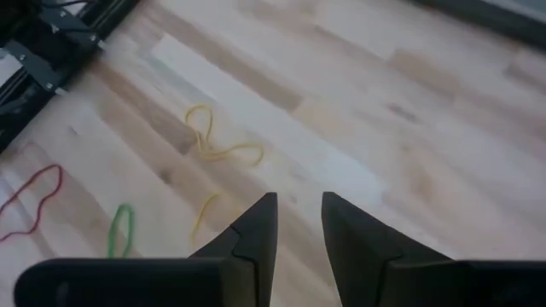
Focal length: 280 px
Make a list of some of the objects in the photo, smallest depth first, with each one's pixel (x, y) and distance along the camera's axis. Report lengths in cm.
yellow string: [206, 151]; 37.9 cm
green string: [124, 208]; 38.3 cm

